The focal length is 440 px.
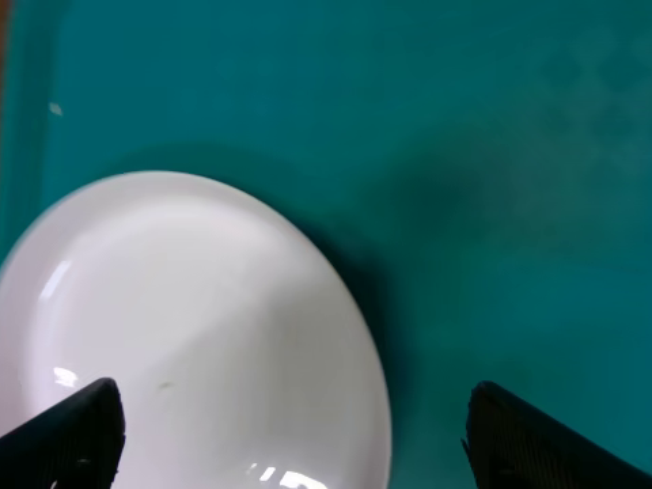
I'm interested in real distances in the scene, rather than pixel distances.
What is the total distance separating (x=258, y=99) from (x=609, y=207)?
0.135 m

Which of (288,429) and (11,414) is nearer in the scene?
(288,429)

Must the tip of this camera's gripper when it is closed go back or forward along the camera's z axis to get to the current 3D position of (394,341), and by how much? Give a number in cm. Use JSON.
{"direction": "forward", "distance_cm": 7.7}

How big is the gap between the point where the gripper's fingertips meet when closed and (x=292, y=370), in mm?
84

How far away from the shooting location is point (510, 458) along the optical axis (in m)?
0.080

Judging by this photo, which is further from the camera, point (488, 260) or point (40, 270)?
point (40, 270)

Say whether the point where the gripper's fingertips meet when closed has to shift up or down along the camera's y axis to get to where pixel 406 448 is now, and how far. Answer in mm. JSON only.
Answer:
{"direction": "down", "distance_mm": 44}

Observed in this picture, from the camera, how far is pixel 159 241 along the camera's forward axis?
0.620 ft

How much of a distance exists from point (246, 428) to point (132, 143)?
0.447 ft

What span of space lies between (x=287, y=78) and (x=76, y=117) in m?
0.106

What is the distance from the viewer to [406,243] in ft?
0.556

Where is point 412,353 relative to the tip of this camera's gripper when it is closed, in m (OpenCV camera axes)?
(0.040, 0.007, 0.076)

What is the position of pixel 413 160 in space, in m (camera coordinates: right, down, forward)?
(0.033, -0.031, 0.168)

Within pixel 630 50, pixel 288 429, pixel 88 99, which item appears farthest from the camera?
pixel 88 99

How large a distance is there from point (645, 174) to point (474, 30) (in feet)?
0.248

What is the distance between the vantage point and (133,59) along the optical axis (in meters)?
0.194

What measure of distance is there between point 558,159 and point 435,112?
1.78 inches

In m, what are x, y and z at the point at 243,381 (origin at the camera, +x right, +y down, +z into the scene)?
(-0.035, 0.057, 0.183)

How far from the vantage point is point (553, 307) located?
0.521 ft

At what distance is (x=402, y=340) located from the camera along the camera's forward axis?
17.1cm

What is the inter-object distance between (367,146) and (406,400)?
9.9 centimetres

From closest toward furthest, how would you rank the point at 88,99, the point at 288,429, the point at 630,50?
the point at 630,50 → the point at 288,429 → the point at 88,99

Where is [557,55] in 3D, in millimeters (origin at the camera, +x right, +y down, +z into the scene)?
(79, -65, 156)

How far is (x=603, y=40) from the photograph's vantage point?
153 mm

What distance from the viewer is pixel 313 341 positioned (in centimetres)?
17.3

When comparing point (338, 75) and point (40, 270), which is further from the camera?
point (40, 270)

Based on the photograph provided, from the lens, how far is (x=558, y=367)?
15.9 cm
